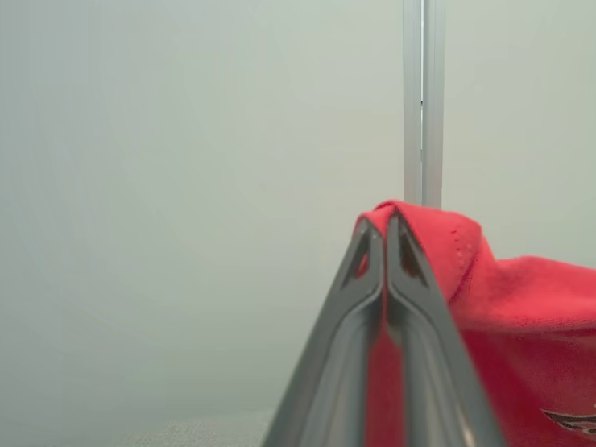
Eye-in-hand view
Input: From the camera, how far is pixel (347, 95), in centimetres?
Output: I'd estimate 57.0 centimetres.
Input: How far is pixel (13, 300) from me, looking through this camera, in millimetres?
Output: Depth: 622 millimetres.
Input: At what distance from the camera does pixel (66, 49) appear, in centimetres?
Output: 54.0 centimetres or so.
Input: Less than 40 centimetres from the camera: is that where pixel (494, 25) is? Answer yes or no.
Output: no
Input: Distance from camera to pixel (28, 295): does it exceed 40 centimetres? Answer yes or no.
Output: yes
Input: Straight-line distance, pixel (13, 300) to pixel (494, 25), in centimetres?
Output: Best guess: 79.6 centimetres.
